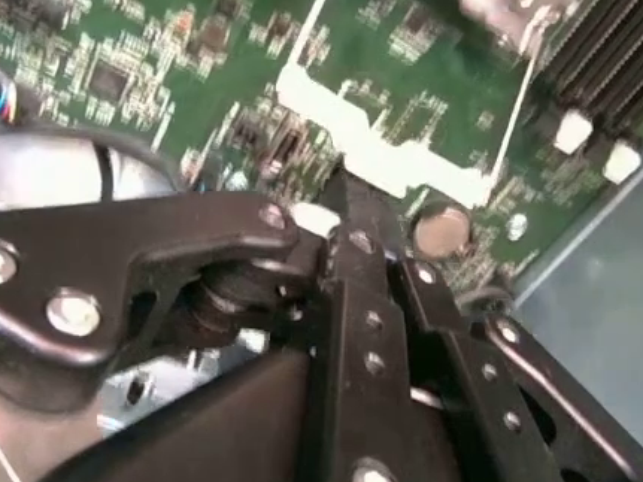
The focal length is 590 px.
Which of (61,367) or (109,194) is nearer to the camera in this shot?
(61,367)

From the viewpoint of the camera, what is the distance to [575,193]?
208mm

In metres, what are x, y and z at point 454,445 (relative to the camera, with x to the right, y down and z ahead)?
(0.019, 0.029, 0.085)

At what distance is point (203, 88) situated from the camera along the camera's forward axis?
187 mm

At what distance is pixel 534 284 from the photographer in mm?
221

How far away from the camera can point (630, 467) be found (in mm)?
94

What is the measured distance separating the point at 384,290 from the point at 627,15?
125 millimetres

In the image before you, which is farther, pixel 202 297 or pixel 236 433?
pixel 202 297

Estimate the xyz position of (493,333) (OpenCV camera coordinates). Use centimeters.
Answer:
(3.3, 1.8, 11.6)

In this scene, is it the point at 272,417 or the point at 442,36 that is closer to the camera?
the point at 272,417

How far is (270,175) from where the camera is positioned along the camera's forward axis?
0.20m

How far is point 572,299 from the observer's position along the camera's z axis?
0.667ft

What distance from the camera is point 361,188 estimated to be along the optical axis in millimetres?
153

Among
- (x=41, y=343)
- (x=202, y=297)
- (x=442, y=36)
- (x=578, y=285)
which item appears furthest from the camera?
(x=578, y=285)

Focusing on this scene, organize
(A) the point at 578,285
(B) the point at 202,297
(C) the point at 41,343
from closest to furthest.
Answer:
1. (C) the point at 41,343
2. (B) the point at 202,297
3. (A) the point at 578,285

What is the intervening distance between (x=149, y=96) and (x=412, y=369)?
0.13 meters

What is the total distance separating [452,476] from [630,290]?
14.9 centimetres

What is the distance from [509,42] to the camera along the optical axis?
17.5cm

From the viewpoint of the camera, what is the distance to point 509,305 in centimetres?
22.0

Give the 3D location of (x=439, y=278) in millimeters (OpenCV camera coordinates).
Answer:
(26, 8, 133)

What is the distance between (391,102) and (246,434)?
14.1 cm

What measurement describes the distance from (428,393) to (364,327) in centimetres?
1.7
